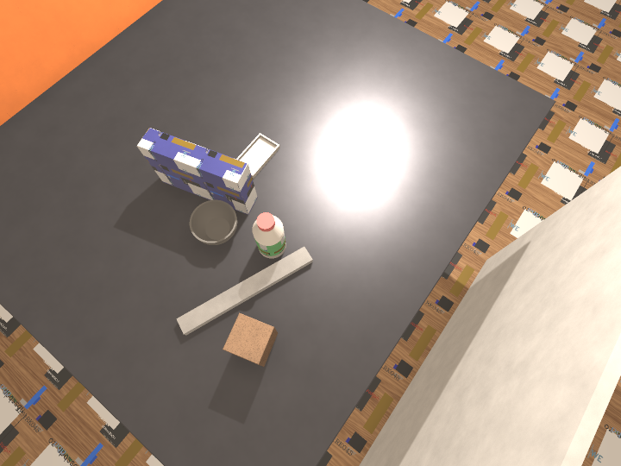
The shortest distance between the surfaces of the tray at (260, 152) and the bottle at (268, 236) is 12.8 centimetres.
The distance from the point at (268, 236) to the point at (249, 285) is 11.0 centimetres.
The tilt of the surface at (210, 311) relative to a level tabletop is 1 deg.
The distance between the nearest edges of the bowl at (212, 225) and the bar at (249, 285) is 8.2 centimetres.
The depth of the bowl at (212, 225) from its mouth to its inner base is 3.8 centimetres.
